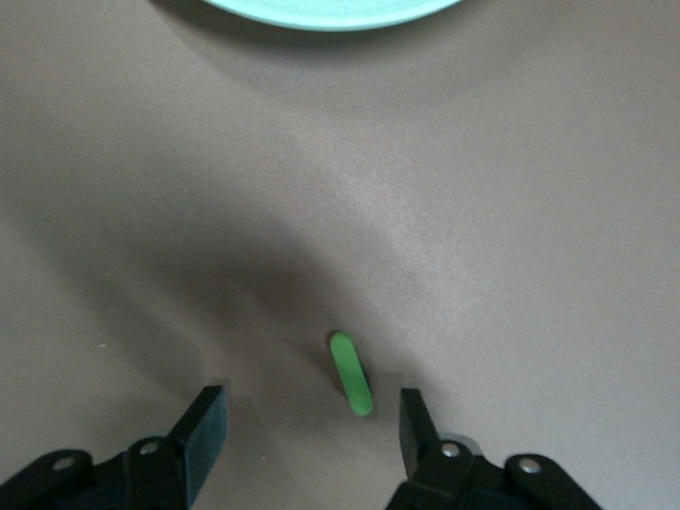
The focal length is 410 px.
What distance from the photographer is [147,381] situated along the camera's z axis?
16.2 centimetres

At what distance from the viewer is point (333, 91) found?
0.160 meters

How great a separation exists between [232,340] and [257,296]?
0.066ft

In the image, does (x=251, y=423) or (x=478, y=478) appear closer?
(x=478, y=478)

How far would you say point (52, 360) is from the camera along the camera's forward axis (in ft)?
0.524

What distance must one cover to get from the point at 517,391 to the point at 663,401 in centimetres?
6.5

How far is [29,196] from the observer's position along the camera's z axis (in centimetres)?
15.6

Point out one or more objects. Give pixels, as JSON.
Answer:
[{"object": "pale green plate", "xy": [328, 14]}]

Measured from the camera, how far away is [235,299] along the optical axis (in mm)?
162

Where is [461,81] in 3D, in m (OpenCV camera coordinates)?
(0.047, -0.070, 0.163)

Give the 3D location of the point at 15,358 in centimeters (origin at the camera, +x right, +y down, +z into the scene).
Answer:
(-12.8, 4.0, 15.9)

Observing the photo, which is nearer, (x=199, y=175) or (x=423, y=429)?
(x=423, y=429)

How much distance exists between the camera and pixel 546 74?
165mm

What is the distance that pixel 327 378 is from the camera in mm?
166

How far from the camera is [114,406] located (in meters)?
0.162

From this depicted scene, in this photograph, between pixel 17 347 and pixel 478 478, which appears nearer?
pixel 478 478

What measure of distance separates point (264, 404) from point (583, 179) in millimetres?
160

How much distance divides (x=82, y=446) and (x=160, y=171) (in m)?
0.113
